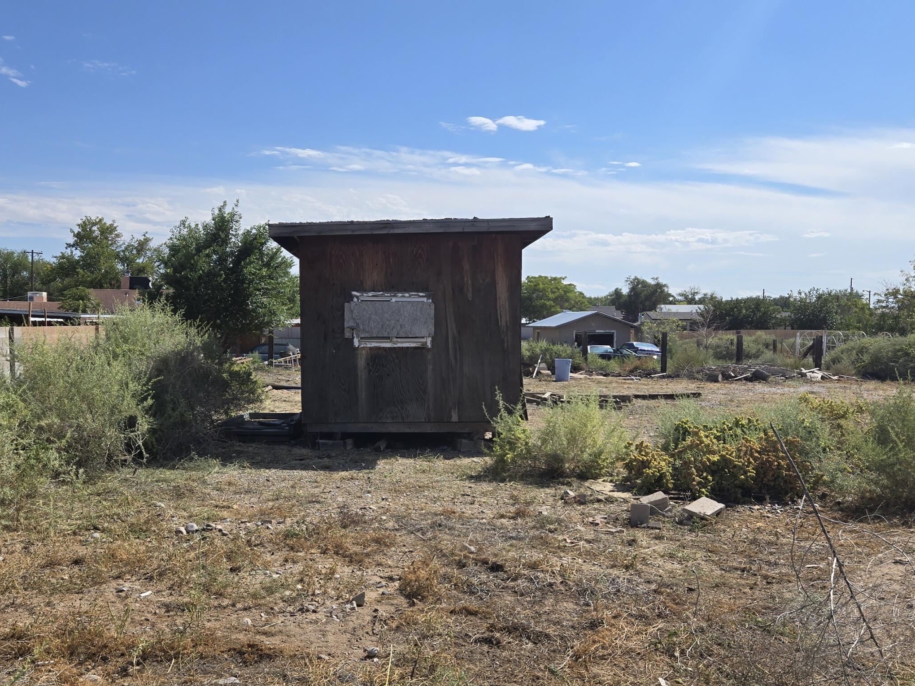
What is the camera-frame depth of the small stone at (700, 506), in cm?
630.9
